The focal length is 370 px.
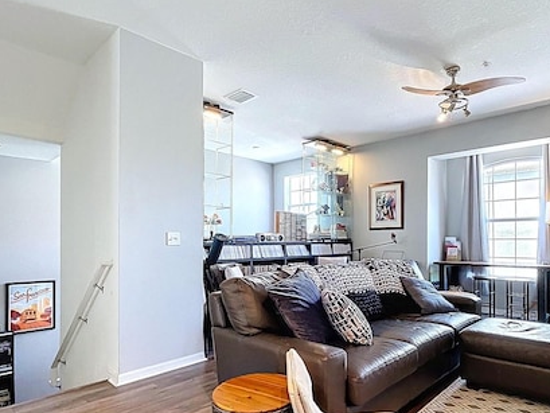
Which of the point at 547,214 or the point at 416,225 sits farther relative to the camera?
the point at 416,225

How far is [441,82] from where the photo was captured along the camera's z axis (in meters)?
3.92

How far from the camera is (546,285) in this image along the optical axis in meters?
4.49

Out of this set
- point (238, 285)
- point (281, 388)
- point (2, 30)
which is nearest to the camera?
point (281, 388)

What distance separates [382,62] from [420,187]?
263 centimetres

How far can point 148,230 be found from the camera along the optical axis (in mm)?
3442

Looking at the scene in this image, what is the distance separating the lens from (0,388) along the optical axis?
5572mm

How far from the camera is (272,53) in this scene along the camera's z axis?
142 inches

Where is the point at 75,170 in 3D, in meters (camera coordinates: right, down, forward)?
(-2.05, -0.35, 4.21)

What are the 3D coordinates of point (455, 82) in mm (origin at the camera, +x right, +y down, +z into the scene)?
(1936, -1309, 3815)

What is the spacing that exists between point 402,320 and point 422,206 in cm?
306

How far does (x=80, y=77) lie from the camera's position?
164 inches

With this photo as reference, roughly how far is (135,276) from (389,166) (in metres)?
4.39

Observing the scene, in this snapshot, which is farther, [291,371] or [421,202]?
[421,202]

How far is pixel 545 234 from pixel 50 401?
6086 mm

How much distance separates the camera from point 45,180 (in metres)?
6.64

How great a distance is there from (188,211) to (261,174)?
4512 millimetres

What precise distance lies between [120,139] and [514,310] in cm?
574

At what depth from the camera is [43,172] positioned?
6.62 meters

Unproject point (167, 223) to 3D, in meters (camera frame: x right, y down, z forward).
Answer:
(-0.97, 0.18, 3.58)

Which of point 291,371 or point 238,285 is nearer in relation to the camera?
point 291,371

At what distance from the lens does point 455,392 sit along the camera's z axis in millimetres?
2617

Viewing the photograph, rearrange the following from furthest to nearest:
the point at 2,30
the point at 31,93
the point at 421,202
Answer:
1. the point at 421,202
2. the point at 31,93
3. the point at 2,30
